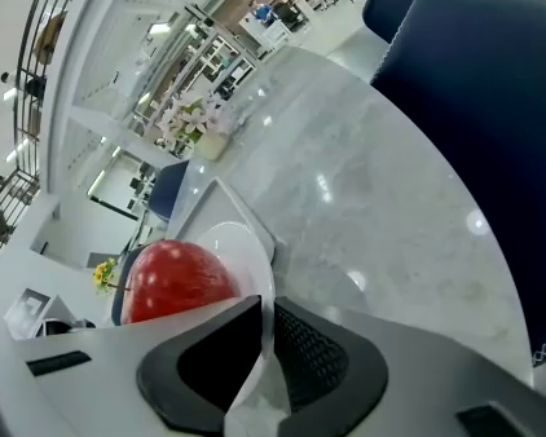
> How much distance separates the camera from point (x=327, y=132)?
25.4 cm.
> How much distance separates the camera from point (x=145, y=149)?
258.8 cm.
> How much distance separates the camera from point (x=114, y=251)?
438.8 cm.
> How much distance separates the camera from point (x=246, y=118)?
52.1 cm.
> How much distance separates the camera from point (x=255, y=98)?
55.9 cm.
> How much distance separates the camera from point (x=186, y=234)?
42.2 cm.
